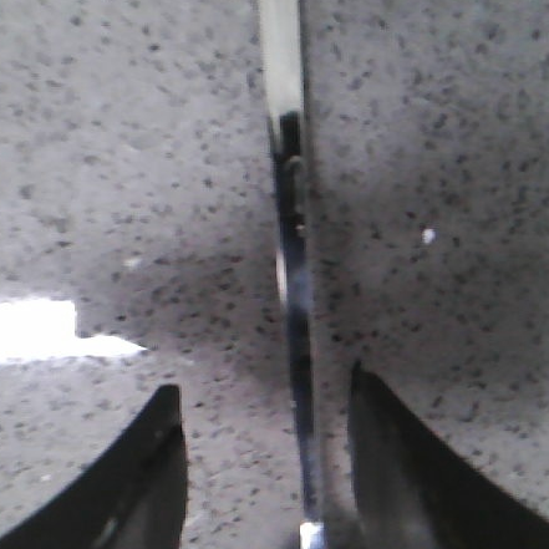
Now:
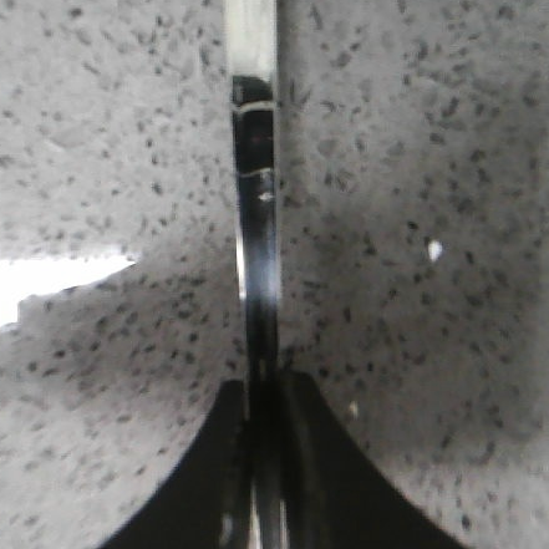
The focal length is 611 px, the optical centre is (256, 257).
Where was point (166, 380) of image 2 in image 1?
[206, 342]
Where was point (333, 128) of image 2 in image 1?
[348, 136]
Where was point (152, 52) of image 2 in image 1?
[210, 77]
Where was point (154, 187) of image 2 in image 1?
[206, 181]
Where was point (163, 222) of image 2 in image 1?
[211, 209]
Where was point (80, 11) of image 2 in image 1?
[158, 47]
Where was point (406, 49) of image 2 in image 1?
[405, 76]
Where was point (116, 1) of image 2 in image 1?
[186, 40]
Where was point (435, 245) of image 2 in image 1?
[428, 231]
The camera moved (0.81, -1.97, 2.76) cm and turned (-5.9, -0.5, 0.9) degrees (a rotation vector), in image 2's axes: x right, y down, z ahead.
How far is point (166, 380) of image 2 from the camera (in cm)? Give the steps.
Match in image 1: (206, 342)
Lens distortion: small
With the camera's turn undone = (206, 342) rotated by (5.9, 0.5, -0.9) degrees = (213, 279)
Parallax in y = 279 - 380 = -101 px
Pixels from centre = 279 - 257 = 22 px
Depth = (focal length * move down - pixels from centre * move ahead) / parallax = (611 * (-1.97) - 22 * 2.76) / (-101) = (-1203.67 - 60.72) / (-101) = -1264.39 / (-101) = 12.5 cm
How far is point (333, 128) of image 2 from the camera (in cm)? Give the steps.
Match in image 1: (348, 136)
Lens distortion: small
With the camera's turn undone = (348, 136) rotated by (5.9, 0.5, -0.9) degrees = (354, 67)
Parallax in y = 67 - 128 = -61 px
Pixels from centre = 67 - 257 = -190 px
Depth = (focal length * move down - pixels from centre * move ahead) / parallax = (611 * (-1.97) - (-190) * 2.76) / (-61) = (-1203.67 - (-524.4)) / (-61) = -679.27 / (-61) = 11.1 cm
